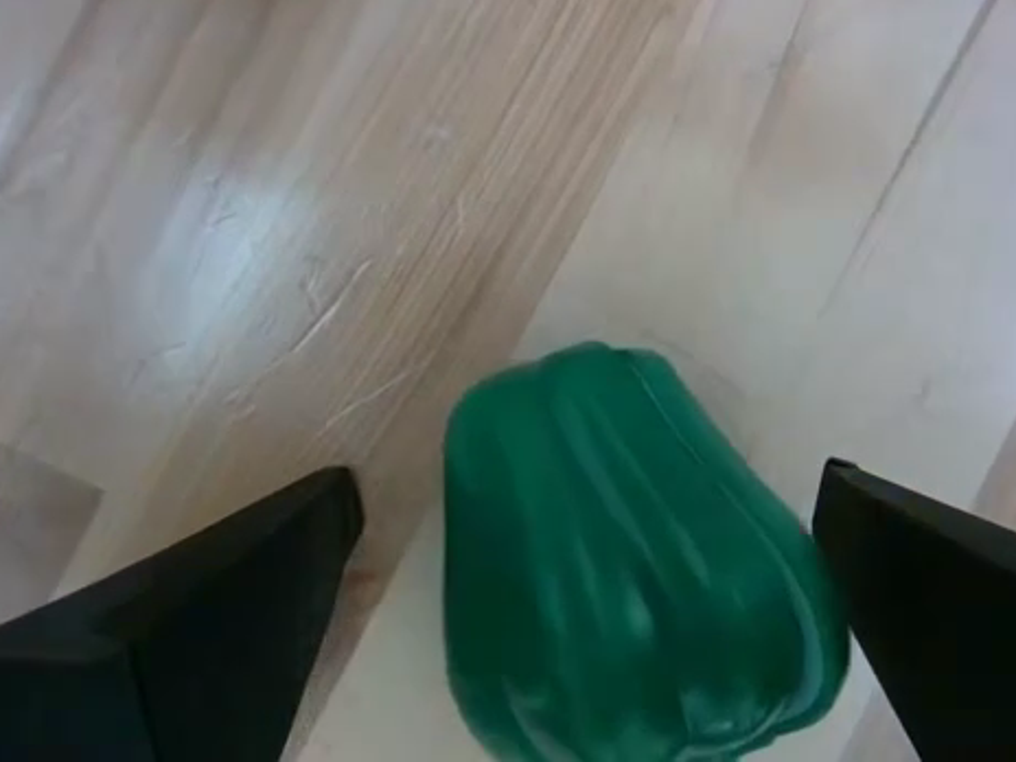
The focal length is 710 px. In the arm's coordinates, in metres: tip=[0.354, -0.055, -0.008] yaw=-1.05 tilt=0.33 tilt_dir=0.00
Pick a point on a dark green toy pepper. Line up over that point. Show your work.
Dark green toy pepper: at (644, 552)
Spot straight below the gripper: (574, 498)
Error right in the picture ≈ 0.001 m
Error up in the picture ≈ 0.000 m
Picture right, in the arm's axes = (cos(yaw), sin(yaw)) = (cos(-1.05), sin(-1.05)) = (0.498, -0.867)
Picture up, in the arm's axes = (-sin(yaw), cos(yaw)) = (0.867, 0.498)
Move = error right × picture right + error up × picture up = 0.001 × (0.498, -0.867) + 0.000 × (0.867, 0.498) = (0.000, -0.001) m
Target = tip + move = (0.354, -0.055) + (0.000, -0.001) = (0.354, -0.056) m
Distance to move = √(0.000² + (-0.001)²) = 0.001 m
Already lined up (within 0.02 m)? 0.001 < 0.02, so yes
